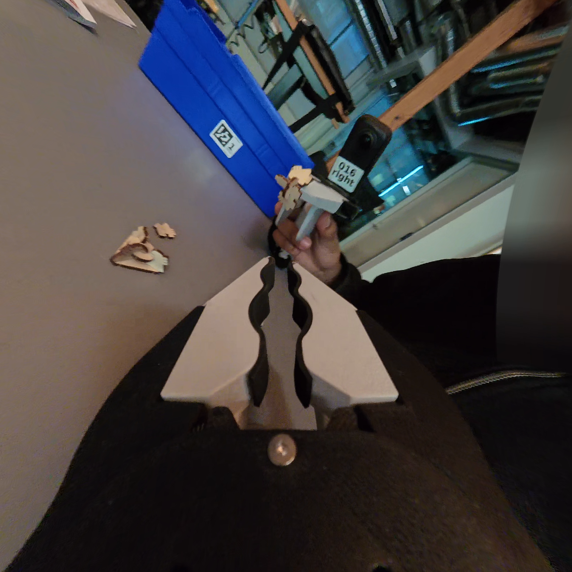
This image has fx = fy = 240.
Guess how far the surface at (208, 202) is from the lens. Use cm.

28.1

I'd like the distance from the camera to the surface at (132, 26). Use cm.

37.8

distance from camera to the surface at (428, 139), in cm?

482.4

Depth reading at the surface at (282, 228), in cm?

29.4

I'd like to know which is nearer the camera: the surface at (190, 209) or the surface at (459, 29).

surface at (190, 209)

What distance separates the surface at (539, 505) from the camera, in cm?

16.1

